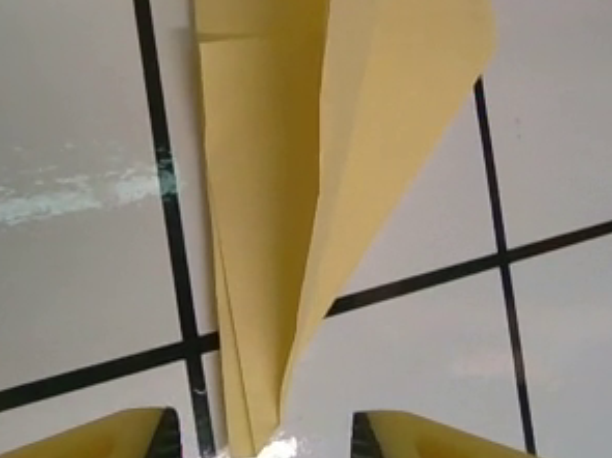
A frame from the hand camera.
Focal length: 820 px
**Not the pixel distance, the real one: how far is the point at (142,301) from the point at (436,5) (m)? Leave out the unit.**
0.115

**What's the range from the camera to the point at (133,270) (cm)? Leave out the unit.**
17.1

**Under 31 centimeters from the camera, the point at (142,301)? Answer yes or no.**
yes

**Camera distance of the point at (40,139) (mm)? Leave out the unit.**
159

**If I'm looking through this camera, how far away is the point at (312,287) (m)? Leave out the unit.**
0.194

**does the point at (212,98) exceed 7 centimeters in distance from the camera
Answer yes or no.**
yes

